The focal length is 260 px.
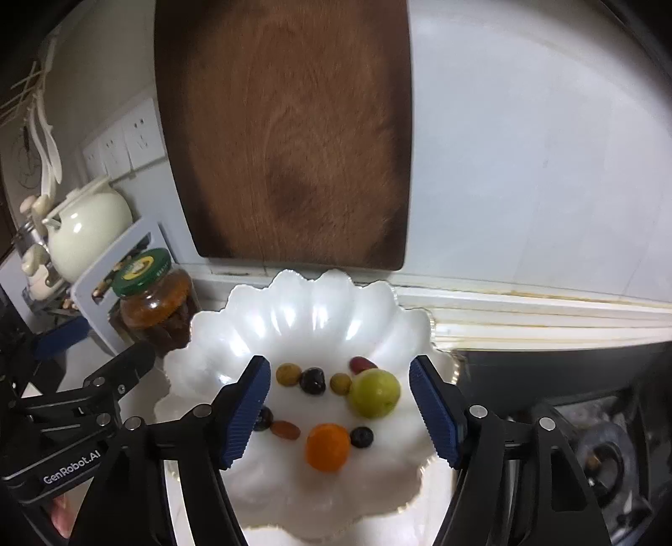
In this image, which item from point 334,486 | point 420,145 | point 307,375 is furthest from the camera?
point 307,375

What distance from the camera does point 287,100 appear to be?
177 mm

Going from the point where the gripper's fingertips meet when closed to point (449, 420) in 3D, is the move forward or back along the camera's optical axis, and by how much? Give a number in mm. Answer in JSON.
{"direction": "back", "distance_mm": 57}

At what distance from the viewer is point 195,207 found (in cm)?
26.8

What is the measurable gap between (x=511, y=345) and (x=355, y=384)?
0.22 m

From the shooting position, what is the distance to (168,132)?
206 mm

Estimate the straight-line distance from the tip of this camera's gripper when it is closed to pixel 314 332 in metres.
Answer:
0.19

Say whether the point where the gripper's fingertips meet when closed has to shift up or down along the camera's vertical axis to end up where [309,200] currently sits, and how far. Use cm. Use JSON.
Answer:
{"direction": "up", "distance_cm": 12.1}

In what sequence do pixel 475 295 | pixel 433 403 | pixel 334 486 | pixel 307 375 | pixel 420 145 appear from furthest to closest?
pixel 475 295 > pixel 307 375 > pixel 420 145 > pixel 334 486 > pixel 433 403

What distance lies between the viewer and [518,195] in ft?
0.70

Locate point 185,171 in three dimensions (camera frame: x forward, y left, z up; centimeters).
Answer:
(23.7, 17.7, 13.4)

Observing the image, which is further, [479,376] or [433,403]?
[479,376]

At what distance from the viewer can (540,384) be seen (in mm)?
228

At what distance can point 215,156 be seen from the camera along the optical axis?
22.1 cm

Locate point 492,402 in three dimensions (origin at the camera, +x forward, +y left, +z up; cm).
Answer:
(22.8, -16.7, -12.4)

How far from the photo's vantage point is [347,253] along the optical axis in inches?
10.50

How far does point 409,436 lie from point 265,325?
20.7 cm

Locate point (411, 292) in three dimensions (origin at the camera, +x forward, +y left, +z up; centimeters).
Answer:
(31.7, -9.1, -0.6)

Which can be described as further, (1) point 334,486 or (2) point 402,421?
(2) point 402,421

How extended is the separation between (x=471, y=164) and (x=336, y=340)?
0.25 metres

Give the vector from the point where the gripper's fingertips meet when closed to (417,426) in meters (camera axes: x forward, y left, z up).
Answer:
(0.071, -0.068, -0.087)

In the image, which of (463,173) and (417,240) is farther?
(417,240)

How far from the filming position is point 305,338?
0.31 m

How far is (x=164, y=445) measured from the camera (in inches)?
2.27

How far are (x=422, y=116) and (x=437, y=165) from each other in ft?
0.17

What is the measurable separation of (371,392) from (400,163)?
0.20 metres

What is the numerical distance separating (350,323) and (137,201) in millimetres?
389
